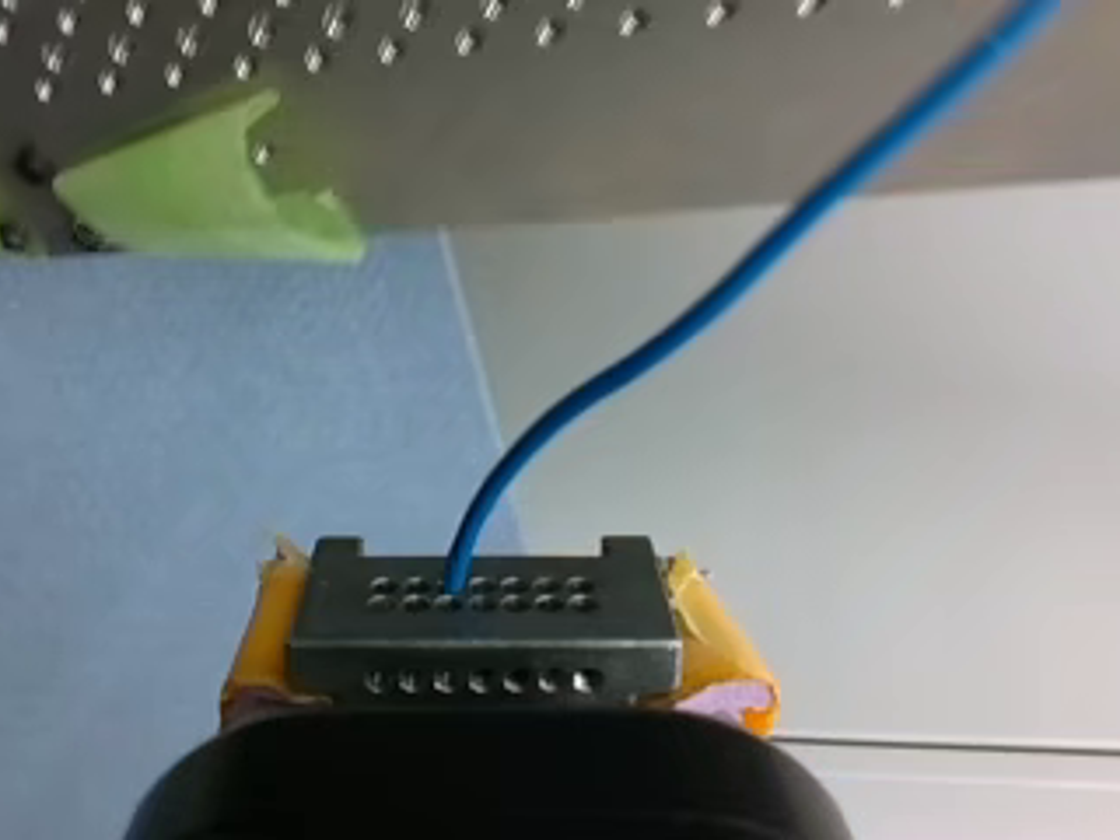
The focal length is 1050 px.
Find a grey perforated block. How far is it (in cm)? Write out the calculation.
Pixel: (488, 614)
Endpoints: (295, 621), (673, 621)
Size in the image = 673 - 295 = 378 px
Real size ≈ 4.0 cm
Distance = focal length × real size / size in the image = 1050 × 4.0 / 378 = 11.1 cm
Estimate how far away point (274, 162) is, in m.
0.31
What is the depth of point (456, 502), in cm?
50.3
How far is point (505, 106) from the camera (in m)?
0.28
